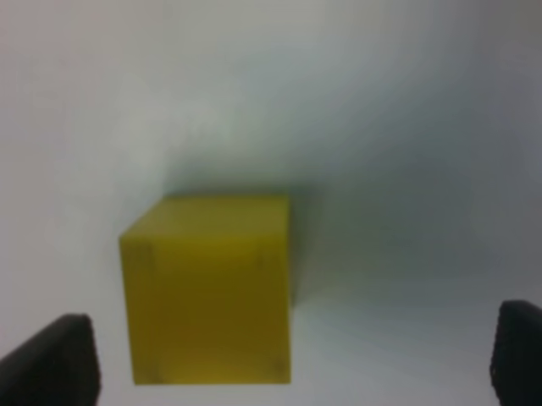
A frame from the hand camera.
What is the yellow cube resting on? The yellow cube is resting on a pale grey-white surface.
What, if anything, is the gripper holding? Nothing
what correction lines the end effector up with the yellow cube at (207, 291)? horizontal and vertical
Answer in m. Use signs: + is right and up. (-0.02, +0.01)
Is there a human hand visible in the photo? No, there is no human hand in view.
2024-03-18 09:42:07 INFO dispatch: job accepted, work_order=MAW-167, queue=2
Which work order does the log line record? MAW-167
